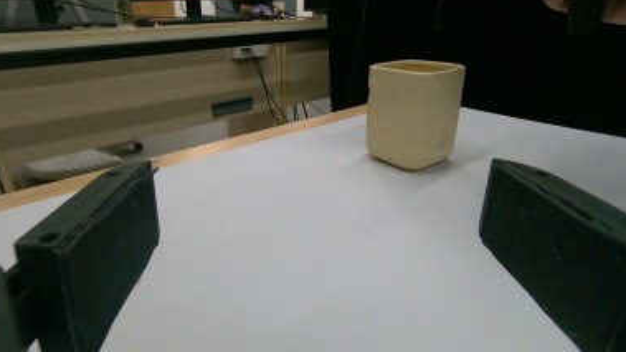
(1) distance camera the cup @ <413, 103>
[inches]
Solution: 14.5 in
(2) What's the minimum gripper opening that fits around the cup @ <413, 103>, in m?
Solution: 0.098 m
